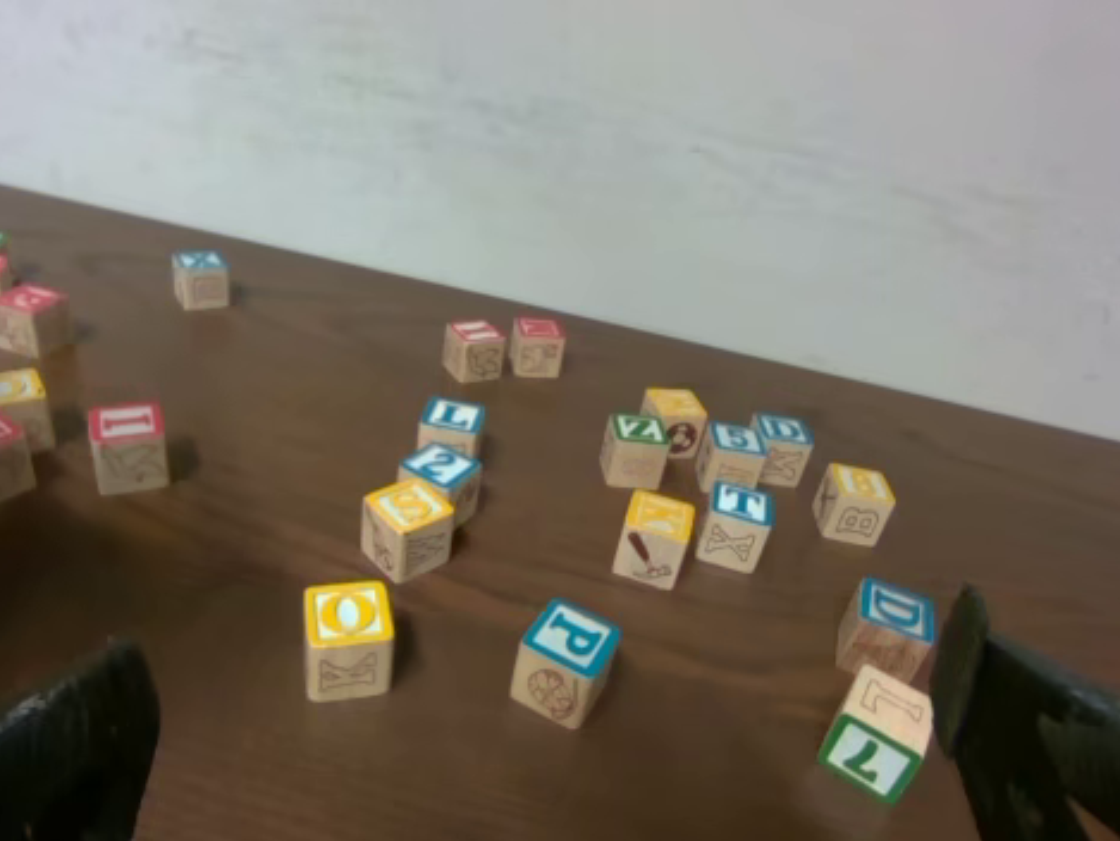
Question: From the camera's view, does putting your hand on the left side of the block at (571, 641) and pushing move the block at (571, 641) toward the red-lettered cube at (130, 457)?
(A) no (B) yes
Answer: A

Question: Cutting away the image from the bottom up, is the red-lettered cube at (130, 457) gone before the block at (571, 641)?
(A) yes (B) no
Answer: B

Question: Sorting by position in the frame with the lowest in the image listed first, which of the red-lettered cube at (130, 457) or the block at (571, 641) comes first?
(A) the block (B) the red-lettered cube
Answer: A

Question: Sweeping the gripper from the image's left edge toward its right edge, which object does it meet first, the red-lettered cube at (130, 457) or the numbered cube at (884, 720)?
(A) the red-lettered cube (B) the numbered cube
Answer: A

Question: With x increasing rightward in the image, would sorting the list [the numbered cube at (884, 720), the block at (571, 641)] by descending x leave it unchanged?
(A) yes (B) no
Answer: A

